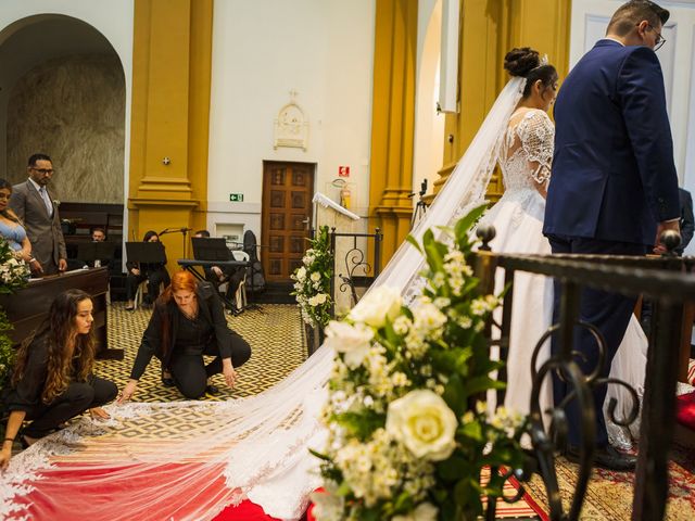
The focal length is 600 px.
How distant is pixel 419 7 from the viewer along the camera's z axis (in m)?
10.7

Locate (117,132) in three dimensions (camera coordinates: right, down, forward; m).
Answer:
(-5.06, -2.81, 13.27)

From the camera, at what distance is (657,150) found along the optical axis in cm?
222

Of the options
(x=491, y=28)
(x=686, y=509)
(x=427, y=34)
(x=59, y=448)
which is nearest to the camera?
(x=686, y=509)

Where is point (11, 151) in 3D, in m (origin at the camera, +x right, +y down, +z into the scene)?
(-7.19, -2.33, 12.90)

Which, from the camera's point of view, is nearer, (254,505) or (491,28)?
(254,505)

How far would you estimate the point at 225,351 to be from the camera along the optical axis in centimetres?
420

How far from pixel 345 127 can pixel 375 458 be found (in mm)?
10450

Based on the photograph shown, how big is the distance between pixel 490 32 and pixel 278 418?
176 inches

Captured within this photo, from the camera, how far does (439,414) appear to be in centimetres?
107

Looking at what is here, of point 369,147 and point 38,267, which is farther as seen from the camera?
point 369,147

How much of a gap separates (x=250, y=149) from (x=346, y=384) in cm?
1006

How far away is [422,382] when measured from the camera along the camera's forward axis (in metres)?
1.18

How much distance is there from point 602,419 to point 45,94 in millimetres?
13635

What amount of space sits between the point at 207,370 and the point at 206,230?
610 centimetres

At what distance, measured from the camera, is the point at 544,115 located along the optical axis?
2.89m

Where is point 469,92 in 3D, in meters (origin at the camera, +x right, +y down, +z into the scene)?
(1.22, -1.67, 6.01)

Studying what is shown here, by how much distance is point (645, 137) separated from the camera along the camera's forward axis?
2.24 m

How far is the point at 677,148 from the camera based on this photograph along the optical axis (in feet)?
15.9

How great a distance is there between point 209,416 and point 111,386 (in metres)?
0.59

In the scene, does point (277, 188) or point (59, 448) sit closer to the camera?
point (59, 448)

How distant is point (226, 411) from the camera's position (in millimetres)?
3361

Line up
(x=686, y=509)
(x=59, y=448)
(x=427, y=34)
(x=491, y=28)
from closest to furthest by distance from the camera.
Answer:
(x=686, y=509) < (x=59, y=448) < (x=491, y=28) < (x=427, y=34)
